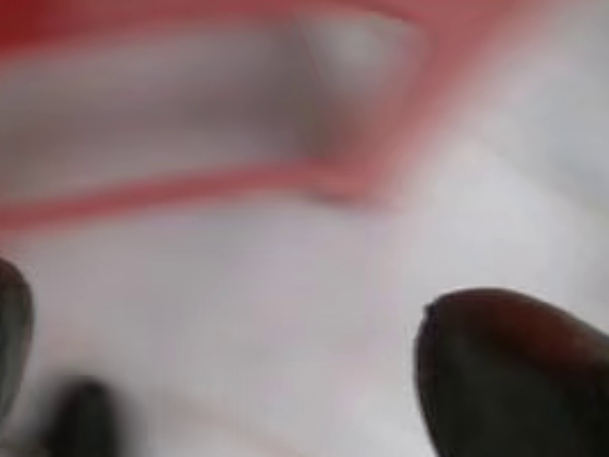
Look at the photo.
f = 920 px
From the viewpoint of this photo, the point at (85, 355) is 60.6cm away.
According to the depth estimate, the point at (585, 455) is 7.2cm from the camera.
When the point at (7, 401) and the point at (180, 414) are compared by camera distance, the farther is the point at (180, 414).
